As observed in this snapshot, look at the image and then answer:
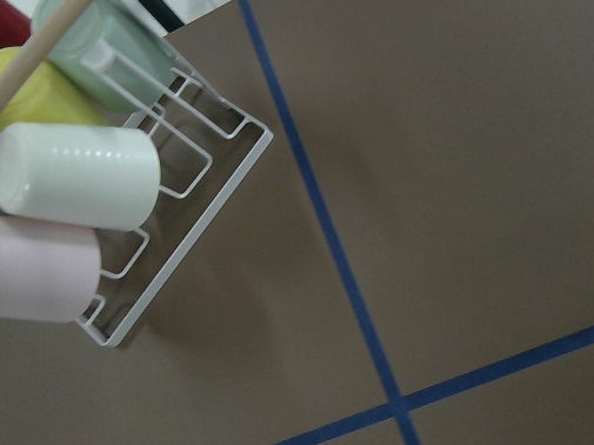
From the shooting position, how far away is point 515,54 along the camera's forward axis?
16.11 inches

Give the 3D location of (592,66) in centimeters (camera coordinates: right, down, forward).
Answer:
(21.5, -11.3, 38.7)

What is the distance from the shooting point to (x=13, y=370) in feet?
1.599

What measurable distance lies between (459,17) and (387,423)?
1.038ft

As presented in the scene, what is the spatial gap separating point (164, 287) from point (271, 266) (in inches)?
3.77

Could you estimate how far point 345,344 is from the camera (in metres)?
0.393

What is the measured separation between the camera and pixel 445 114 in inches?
16.34

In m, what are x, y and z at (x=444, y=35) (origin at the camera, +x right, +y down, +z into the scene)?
(0.119, -0.151, 0.434)

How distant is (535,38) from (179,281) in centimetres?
34.0

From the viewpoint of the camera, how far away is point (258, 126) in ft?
1.523

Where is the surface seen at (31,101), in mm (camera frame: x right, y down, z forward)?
(-170, -77, 356)

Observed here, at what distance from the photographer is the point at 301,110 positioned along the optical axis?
18.11 inches

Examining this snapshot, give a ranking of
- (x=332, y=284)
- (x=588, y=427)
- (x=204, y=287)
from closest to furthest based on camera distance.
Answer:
1. (x=588, y=427)
2. (x=332, y=284)
3. (x=204, y=287)

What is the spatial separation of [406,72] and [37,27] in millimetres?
268

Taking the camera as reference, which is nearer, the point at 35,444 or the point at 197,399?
the point at 197,399

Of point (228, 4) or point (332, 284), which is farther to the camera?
point (228, 4)

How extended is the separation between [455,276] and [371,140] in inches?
4.95

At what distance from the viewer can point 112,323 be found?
1.520 feet

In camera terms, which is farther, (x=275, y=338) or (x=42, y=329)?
(x=42, y=329)

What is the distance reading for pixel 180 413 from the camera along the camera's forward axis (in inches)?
16.65

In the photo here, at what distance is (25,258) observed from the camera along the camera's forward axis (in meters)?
0.346

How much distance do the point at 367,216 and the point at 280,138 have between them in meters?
0.104

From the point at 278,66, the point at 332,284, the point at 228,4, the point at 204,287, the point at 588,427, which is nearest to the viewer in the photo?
the point at 588,427
